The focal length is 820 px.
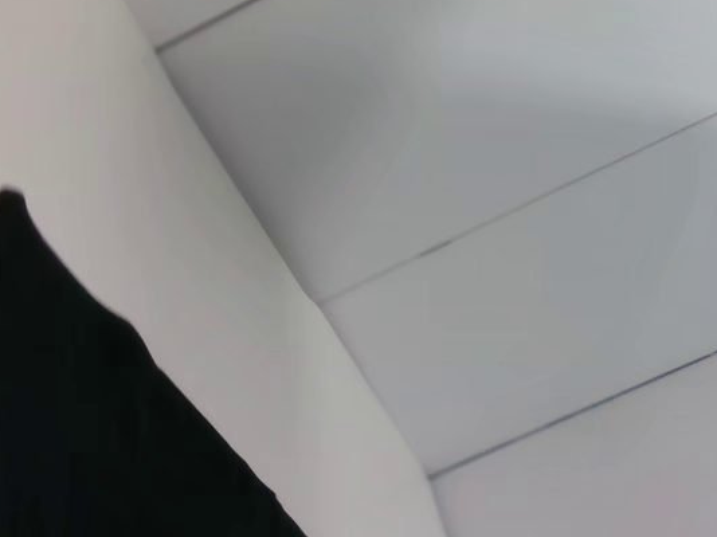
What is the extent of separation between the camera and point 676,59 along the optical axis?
3.076 feet

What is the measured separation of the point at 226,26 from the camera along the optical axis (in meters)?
0.839

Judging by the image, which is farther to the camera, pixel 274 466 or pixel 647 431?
pixel 647 431

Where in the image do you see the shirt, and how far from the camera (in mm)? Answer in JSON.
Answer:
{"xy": [61, 435], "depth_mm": 361}

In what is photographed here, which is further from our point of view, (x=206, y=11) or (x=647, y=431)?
(x=647, y=431)

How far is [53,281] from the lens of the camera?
1.361ft

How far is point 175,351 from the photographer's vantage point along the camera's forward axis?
1.747 feet

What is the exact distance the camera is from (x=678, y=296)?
3.672 ft

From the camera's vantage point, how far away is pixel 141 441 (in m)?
0.429

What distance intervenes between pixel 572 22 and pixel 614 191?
22.7 centimetres

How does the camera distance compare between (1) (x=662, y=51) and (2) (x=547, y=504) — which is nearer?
(1) (x=662, y=51)

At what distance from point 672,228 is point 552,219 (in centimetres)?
16.3

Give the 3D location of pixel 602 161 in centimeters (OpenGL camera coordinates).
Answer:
(29.3, 12.9, -99.2)

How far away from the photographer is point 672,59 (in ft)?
3.074

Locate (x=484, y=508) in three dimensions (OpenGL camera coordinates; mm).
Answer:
(176, -337, -1160)

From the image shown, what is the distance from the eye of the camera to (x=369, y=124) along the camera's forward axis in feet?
3.019

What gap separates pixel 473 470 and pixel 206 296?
68.9cm

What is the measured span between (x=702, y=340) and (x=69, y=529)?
1026 mm
